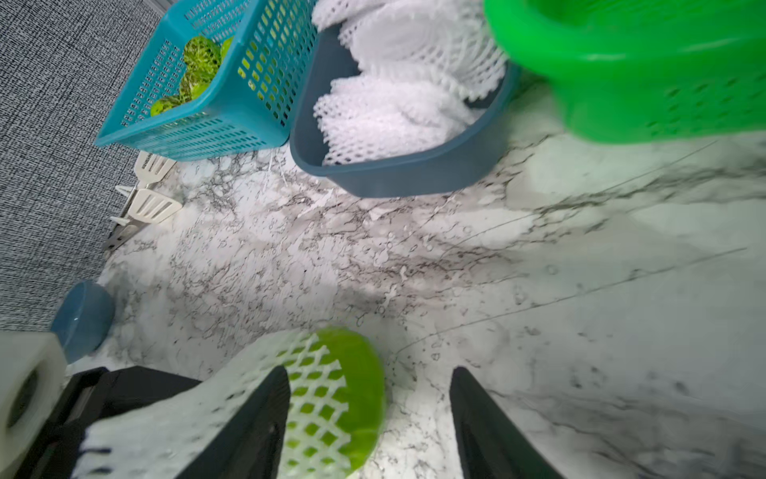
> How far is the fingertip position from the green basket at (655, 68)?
134mm in a straight line.
